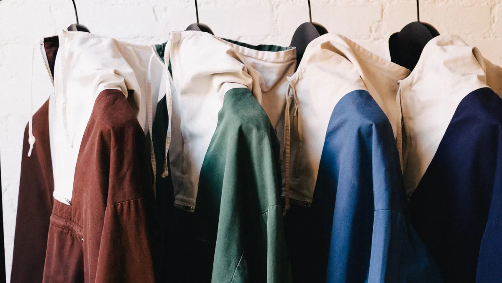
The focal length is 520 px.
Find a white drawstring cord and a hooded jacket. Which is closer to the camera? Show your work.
White drawstring cord: at (150, 120), depth ≈ 122.7 cm
Hooded jacket: at (225, 156), depth ≈ 103.6 cm
Comparison: 103.6 < 122.7
Answer: hooded jacket
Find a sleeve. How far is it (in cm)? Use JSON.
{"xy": [127, 244], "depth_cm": 96.2}
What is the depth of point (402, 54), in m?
1.340
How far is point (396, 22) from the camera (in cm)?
174.0
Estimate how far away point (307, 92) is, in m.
1.150
